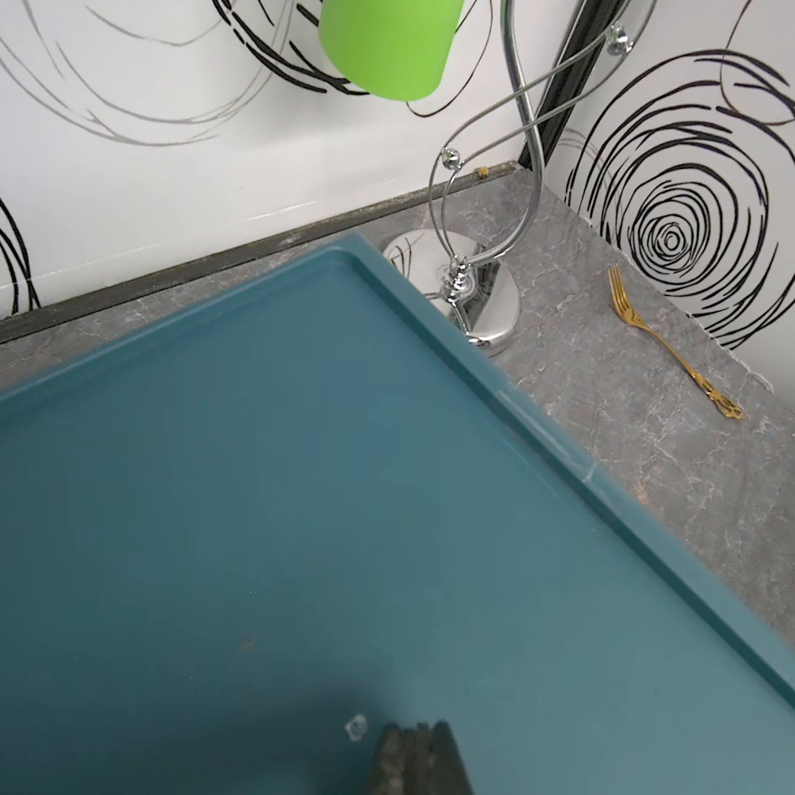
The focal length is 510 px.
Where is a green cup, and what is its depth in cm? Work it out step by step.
Position in the image: (384, 33)
Opposite edges: (322, 47), (449, 47)
Apparent span = 449 - 322 = 127 px
True span ≈ 7.7 cm
Distance from the camera = focal length × true span / apparent span = 510 × 7.7 / 127 = 30.9 cm
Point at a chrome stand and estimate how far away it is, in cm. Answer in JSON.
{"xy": [455, 271], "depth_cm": 47.9}
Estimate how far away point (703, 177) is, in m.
0.59
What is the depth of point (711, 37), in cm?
53.0
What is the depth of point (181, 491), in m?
0.13
